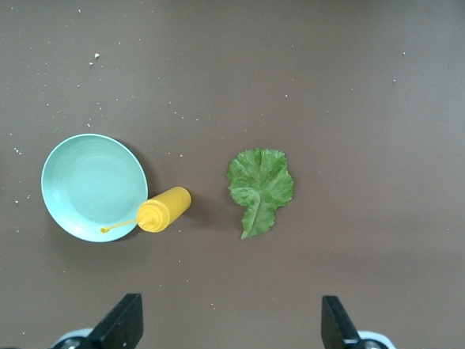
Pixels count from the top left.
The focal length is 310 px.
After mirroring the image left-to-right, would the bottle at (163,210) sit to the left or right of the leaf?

Right

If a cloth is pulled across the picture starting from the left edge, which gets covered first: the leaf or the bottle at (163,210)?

The bottle

